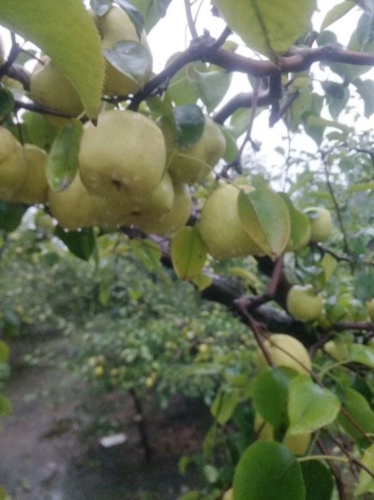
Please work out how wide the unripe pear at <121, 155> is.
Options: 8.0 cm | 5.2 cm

8.0 cm

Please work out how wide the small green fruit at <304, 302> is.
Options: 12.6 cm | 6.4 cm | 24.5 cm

6.4 cm

